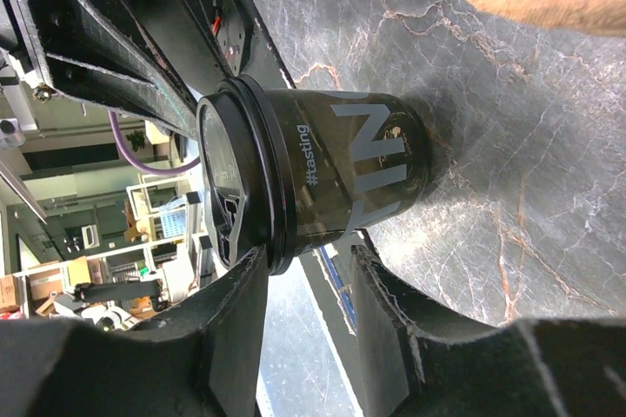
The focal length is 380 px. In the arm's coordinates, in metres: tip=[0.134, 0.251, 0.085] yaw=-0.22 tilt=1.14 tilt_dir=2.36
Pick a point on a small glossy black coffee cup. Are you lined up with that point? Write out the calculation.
Small glossy black coffee cup: pixel (316, 155)
Where the gripper would land, going straight down: (309, 252)
Gap right in the picture ≈ -0.007 m
Gap up in the picture ≈ 0.037 m
Picture right, in the arm's axes = (cos(yaw), sin(yaw)) = (cos(-0.22), sin(-0.22)) = (0.976, -0.218)
Picture up, in the arm's axes = (-sin(yaw), cos(yaw)) = (0.218, 0.976)
Move = gap right × picture right + gap up × picture up = -0.007 × (0.976, -0.218) + 0.037 × (0.218, 0.976) = (0.001, 0.038) m
New position = tip + move = (0.134, 0.251) + (0.001, 0.038) = (0.135, 0.289) m
Distance to move = √(0.001² + 0.038²) = 0.038 m
Lined up (within 0.02 m)? 0.038 ≥ 0.02, so no
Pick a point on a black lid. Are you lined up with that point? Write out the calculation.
Black lid: pixel (236, 201)
Where the gripper would land, going straight down: (309, 252)
Gap right in the picture ≈ -0.015 m
Gap up in the picture ≈ 0.021 m
Picture right, in the arm's axes = (cos(yaw), sin(yaw)) = (cos(-0.22), sin(-0.22)) = (0.976, -0.218)
Picture up, in the arm's axes = (-sin(yaw), cos(yaw)) = (0.218, 0.976)
Move = gap right × picture right + gap up × picture up = -0.015 × (0.976, -0.218) + 0.021 × (0.218, 0.976) = (-0.010, 0.024) m
New position = tip + move = (0.134, 0.251) + (-0.010, 0.024) = (0.124, 0.275) m
Distance to move = √((-0.010)² + 0.024²) = 0.026 m
Lined up (within 0.02 m)? 0.026 ≥ 0.02, so no
